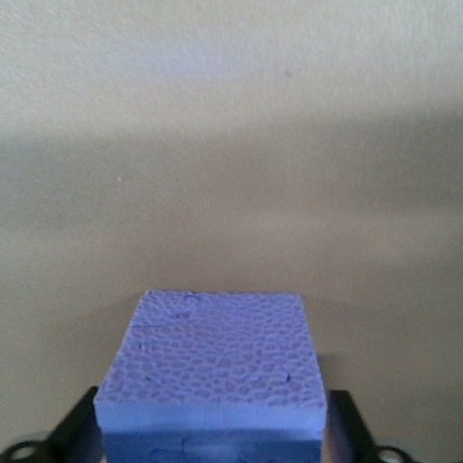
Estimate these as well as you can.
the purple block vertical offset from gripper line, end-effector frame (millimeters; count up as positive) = 31
